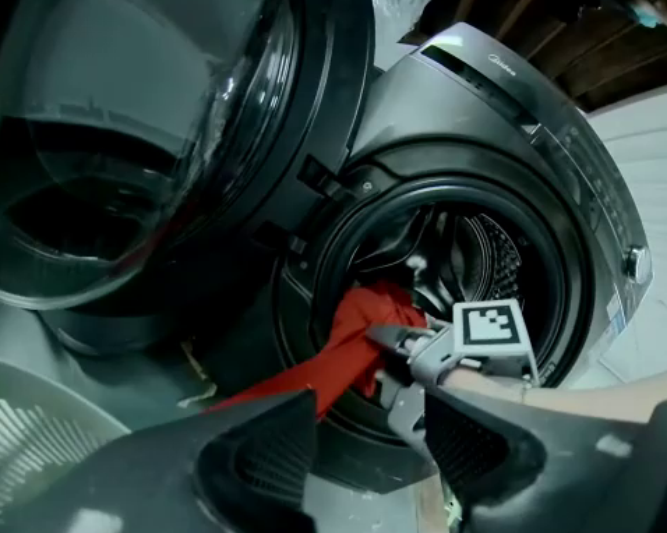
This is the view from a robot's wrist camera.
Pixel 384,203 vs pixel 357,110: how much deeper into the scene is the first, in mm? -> about 76 millimetres
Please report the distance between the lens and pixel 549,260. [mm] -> about 200 millimetres
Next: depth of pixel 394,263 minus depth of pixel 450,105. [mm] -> about 476 millimetres
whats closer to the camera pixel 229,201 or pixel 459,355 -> pixel 459,355
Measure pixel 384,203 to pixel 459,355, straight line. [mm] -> about 196 millimetres
